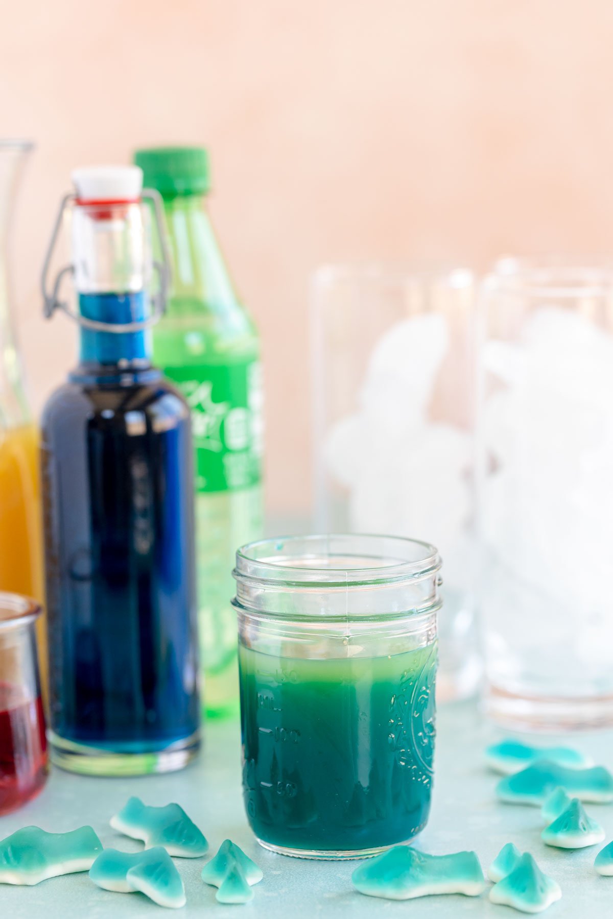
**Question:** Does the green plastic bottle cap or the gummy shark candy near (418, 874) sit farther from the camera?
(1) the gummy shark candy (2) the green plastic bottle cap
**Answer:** 2

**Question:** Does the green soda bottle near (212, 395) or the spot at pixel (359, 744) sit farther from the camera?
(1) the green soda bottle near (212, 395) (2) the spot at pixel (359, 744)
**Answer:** 1

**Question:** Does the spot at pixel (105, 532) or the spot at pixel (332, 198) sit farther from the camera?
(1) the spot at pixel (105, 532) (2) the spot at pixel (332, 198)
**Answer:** 2

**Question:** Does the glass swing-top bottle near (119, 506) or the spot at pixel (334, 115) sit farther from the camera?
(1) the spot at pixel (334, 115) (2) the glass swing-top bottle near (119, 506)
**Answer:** 1

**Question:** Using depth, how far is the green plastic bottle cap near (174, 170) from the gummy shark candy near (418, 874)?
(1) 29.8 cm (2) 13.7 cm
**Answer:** 1

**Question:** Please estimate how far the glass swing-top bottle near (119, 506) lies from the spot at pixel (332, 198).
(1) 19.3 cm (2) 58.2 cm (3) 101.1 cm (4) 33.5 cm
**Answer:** 4

